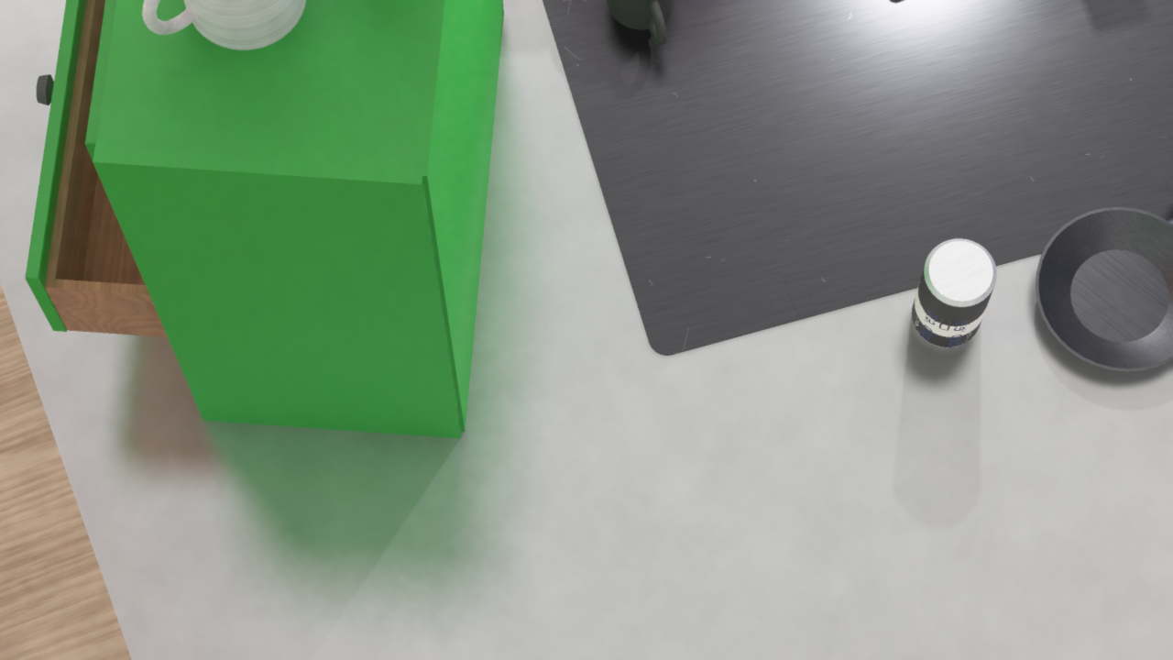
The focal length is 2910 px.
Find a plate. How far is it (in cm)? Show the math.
Location: (1111, 288)
Edge pixels: (1104, 208), (1104, 368)
Size in the image = 368 − 208 = 160 px
True size ≈ 15.8 cm
Depth = focal length × true size ÷ size in the image = 2910 × 15.8 ÷ 160 = 287.4 cm
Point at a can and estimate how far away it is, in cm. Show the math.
Location: (953, 292)
Edge pixels: (919, 282), (987, 303)
Size in the image = √((987 − 919)² + (303 − 282)²) = 71 px
True size ≈ 6.4 cm
Depth = focal length × true size ÷ size in the image = 2910 × 6.4 ÷ 71 = 262.3 cm
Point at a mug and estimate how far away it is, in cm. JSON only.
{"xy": [643, 16], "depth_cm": 282.8}
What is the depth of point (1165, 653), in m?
2.651
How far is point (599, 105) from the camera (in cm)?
283.0
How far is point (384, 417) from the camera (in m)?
2.677
